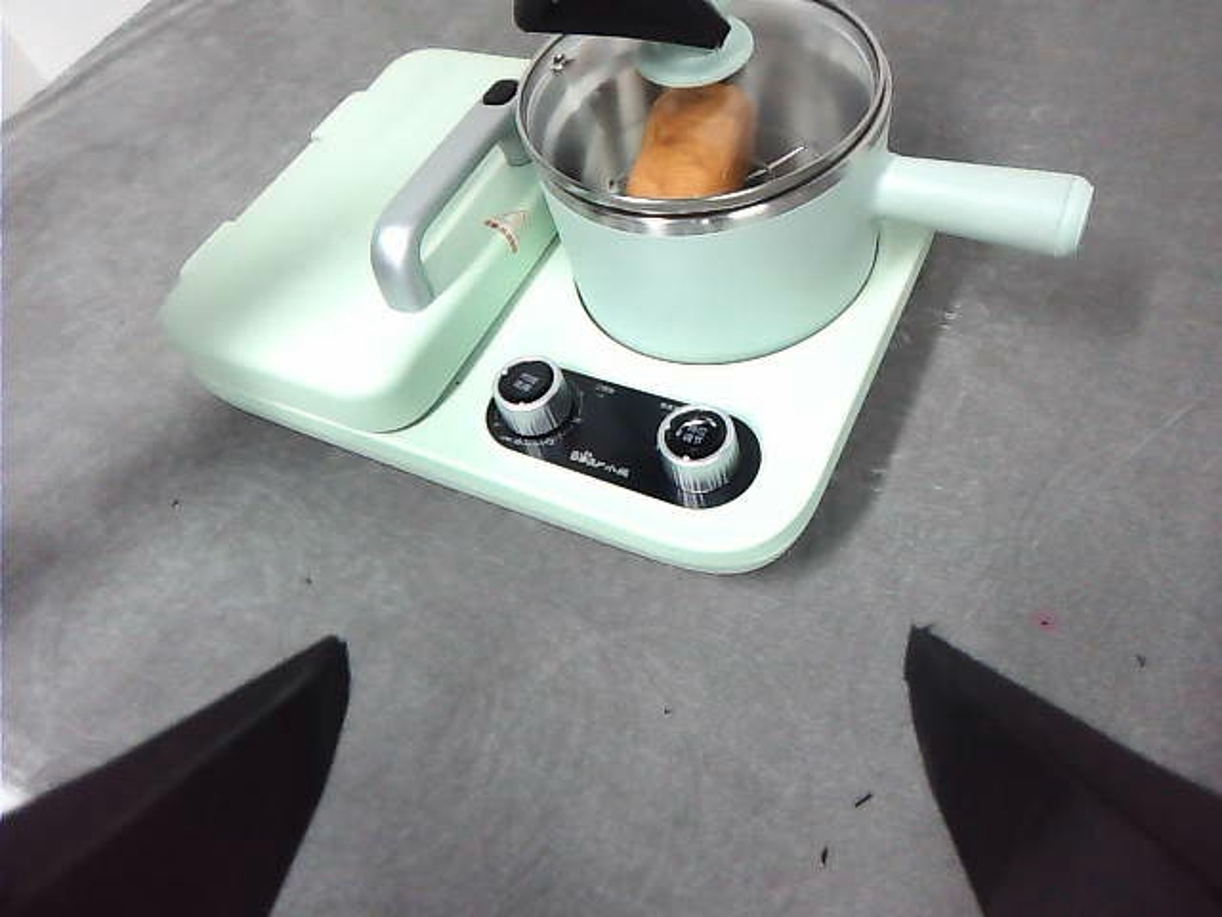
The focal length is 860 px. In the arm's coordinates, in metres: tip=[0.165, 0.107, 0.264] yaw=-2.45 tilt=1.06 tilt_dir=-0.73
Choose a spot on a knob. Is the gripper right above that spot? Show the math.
Knob: at (697, 440)
Spot straight below the gripper: below the picture
Offset right in the picture ≈ -0.012 m
Offset up in the picture ≈ 0.176 m
Picture right, in the arm's axes = (cos(yaw), sin(yaw)) = (cos(-2.45), sin(-2.45)) = (-0.770, -0.638)
Picture up, in the arm's axes = (-sin(yaw), cos(yaw)) = (0.638, -0.770)
Move = offset right · picture right + offset up · picture up = -0.012 · (-0.770, -0.638) + 0.176 · (0.638, -0.770) = (0.122, -0.128) m
New position = tip + move = (0.165, 0.107) + (0.122, -0.128) = (0.287, -0.021) m
Distance to move = √(0.122² + (-0.128)²) = 0.177 m
Lined up (within 0.02 m)? 0.177 ≥ 0.02, so no
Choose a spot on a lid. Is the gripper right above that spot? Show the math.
Lid: at (816, 77)
Spot straight below the gripper: below the picture
Offset right in the picture ≈ 0.059 m
Offset up in the picture ≈ 0.319 m
Picture right, in the arm's axes = (cos(yaw), sin(yaw)) = (cos(-2.45), sin(-2.45)) = (-0.770, -0.638)
Picture up, in the arm's axes = (-sin(yaw), cos(yaw)) = (0.638, -0.770)
Move = offset right · picture right + offset up · picture up = 0.059 · (-0.770, -0.638) + 0.319 · (0.638, -0.770) = (0.158, -0.283) m
New position = tip + move = (0.165, 0.107) + (0.158, -0.283) = (0.323, -0.176) m
Distance to move = √(0.158² + (-0.283)²) = 0.324 m
Lined up (within 0.02 m)? 0.324 ≥ 0.02, so no
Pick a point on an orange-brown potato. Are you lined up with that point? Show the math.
Orange-brown potato: at (697, 144)
Spot straight below the gripper: below the picture
Offset right in the picture ≈ 0.004 m
Offset up in the picture ≈ 0.281 m
Picture right, in the arm's axes = (cos(yaw), sin(yaw)) = (cos(-2.45), sin(-2.45)) = (-0.770, -0.638)
Picture up, in the arm's axes = (-sin(yaw), cos(yaw)) = (0.638, -0.770)
Move = offset right · picture right + offset up · picture up = 0.004 · (-0.770, -0.638) + 0.281 · (0.638, -0.770) = (0.176, -0.219) m
New position = tip + move = (0.165, 0.107) + (0.176, -0.219) = (0.341, -0.112) m
Distance to move = √(0.176² + (-0.219)²) = 0.281 m
Lined up (within 0.02 m)? 0.281 ≥ 0.02, so no
